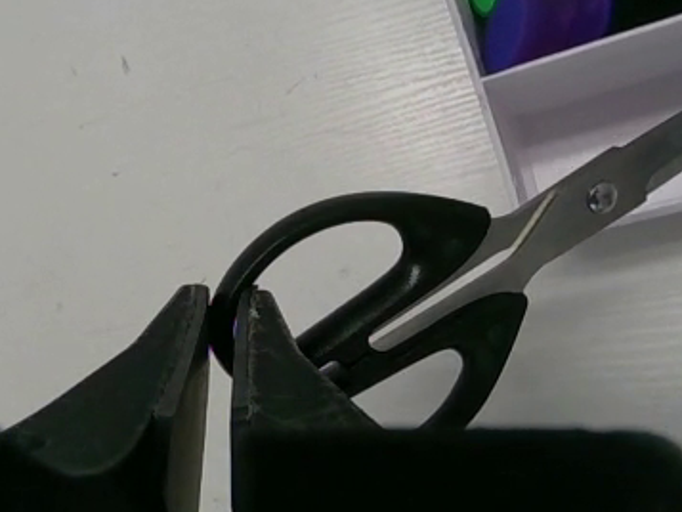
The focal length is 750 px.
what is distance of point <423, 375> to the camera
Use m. 0.315 m
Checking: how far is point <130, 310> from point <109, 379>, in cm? 27.4 cm
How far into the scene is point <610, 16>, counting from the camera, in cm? 22.3 cm
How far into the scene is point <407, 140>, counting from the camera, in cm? 31.3 cm
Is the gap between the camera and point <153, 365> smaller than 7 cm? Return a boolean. false
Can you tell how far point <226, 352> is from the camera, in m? 0.141 m
